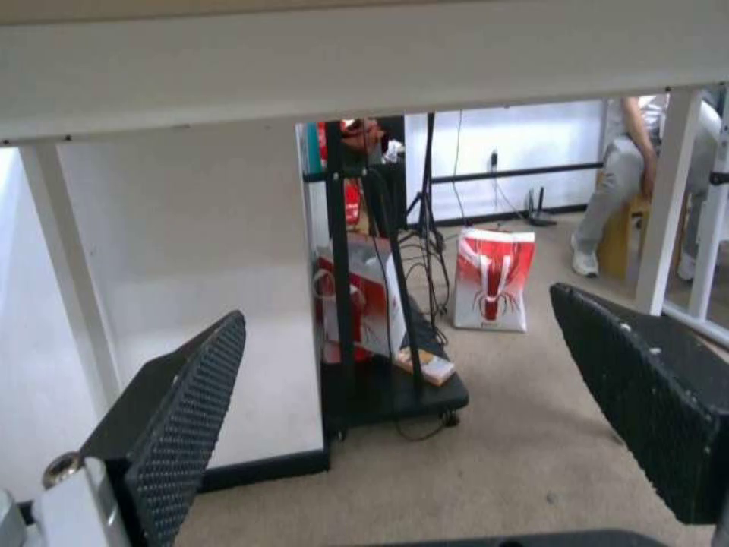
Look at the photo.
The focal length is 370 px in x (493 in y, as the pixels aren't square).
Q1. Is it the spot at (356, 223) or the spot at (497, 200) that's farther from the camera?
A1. the spot at (497, 200)

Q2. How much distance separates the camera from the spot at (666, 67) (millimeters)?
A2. 247 millimeters

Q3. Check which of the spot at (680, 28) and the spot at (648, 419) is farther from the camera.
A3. the spot at (680, 28)

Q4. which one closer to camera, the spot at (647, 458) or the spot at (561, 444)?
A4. the spot at (647, 458)

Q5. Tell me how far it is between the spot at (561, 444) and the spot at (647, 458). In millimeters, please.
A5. 1045 millimeters

